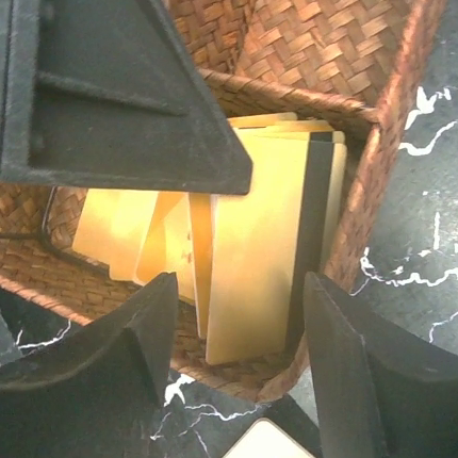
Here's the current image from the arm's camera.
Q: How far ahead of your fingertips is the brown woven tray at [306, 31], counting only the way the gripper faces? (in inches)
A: 5.8in
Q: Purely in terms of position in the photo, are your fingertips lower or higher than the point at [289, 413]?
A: higher
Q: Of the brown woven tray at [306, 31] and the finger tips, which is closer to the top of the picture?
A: the brown woven tray at [306, 31]
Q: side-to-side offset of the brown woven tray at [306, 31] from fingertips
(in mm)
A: right: 41mm
